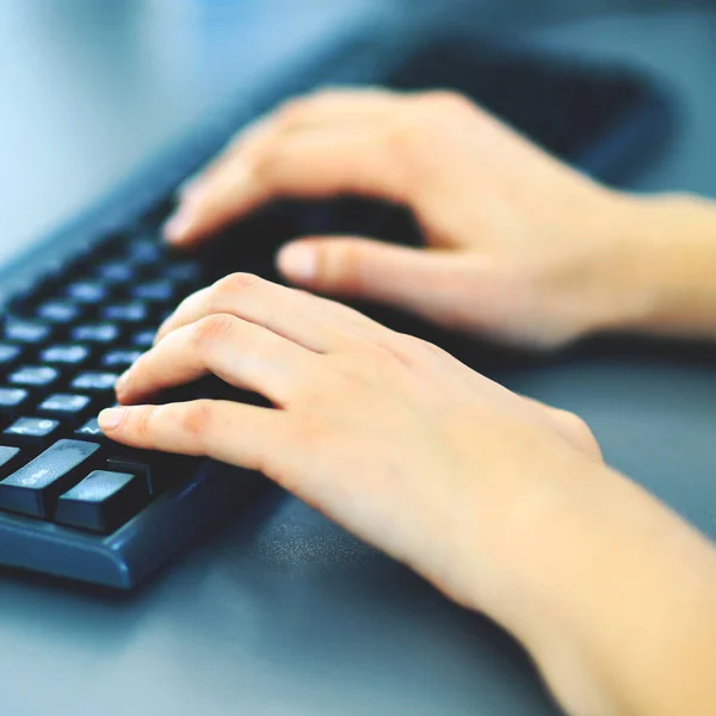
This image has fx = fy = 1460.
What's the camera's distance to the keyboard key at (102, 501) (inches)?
13.9 inches
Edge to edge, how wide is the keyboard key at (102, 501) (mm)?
15 millimetres
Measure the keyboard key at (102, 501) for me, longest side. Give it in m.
0.023 metres
